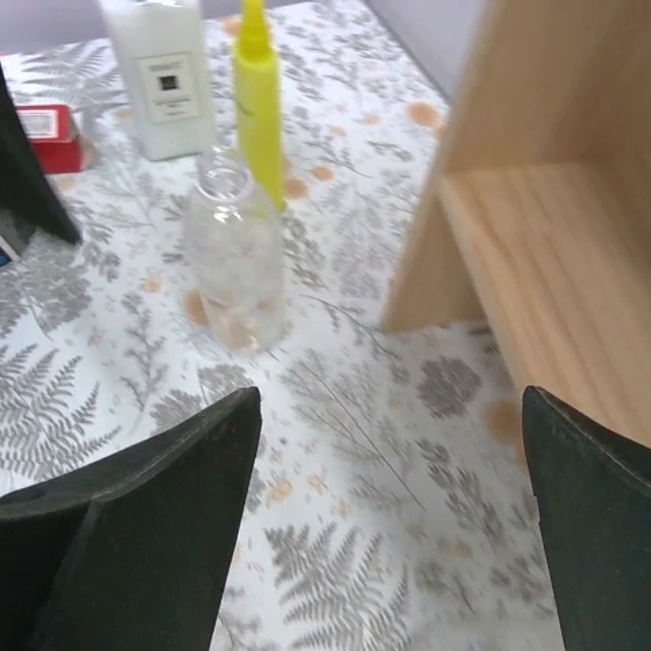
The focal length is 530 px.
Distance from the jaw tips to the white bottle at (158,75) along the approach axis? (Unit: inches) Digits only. 15.1
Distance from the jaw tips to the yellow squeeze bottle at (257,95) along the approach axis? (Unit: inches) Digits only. 12.6
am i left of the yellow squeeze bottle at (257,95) no
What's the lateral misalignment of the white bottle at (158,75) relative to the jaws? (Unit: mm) 207 left
